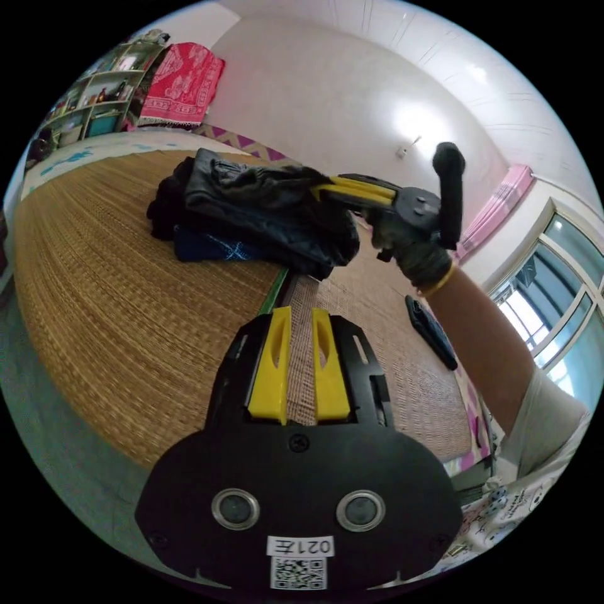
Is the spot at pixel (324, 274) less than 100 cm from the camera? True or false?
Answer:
True
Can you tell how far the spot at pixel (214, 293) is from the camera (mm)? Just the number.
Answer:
336
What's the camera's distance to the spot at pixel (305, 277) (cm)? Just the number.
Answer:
57.8
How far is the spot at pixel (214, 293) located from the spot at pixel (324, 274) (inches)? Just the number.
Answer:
14.0
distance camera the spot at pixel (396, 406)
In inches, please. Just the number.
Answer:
17.1
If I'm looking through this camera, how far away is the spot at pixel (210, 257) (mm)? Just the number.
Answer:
371
